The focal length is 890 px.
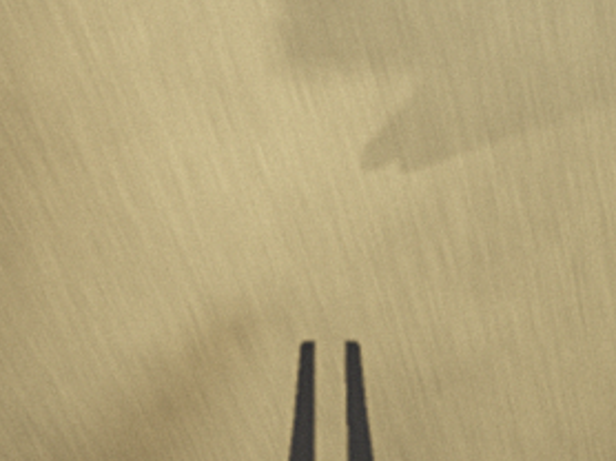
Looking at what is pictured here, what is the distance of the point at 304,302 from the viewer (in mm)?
217

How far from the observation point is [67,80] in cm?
19.3

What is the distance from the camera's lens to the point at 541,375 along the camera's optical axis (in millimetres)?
224

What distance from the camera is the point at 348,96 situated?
192mm

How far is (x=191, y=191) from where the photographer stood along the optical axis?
0.205 m

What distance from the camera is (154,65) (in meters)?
0.190

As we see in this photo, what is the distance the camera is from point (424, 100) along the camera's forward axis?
19.1 cm

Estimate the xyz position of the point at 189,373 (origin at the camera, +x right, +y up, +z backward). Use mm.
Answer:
(-30, -37, -230)

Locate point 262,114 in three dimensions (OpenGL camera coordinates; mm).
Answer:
(-10, 25, -195)

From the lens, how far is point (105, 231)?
0.211m
